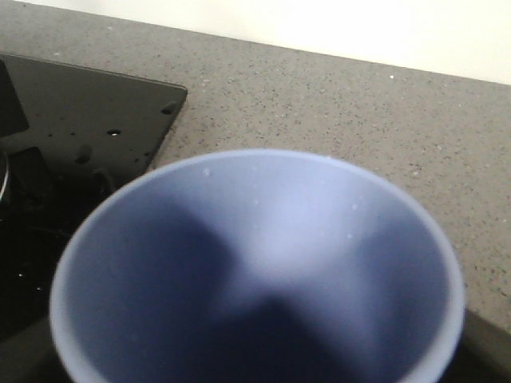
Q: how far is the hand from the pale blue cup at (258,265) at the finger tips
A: About 0.3 inches.
